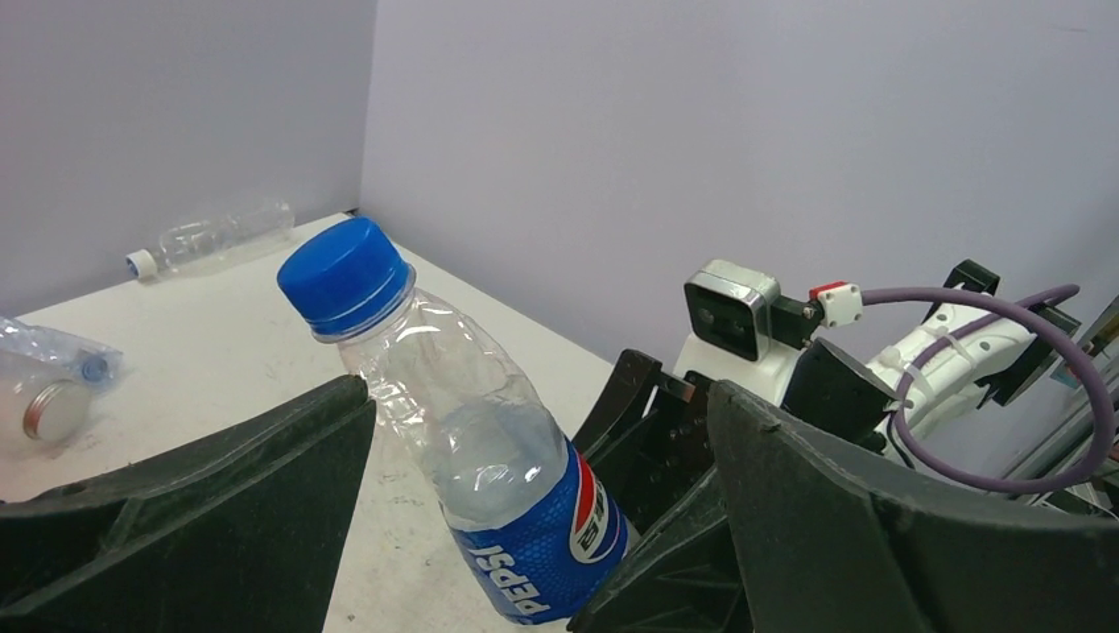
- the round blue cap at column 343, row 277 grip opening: 1 in
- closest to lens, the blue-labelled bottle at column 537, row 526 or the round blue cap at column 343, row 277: the round blue cap
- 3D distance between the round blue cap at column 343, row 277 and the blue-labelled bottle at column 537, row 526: 4 in
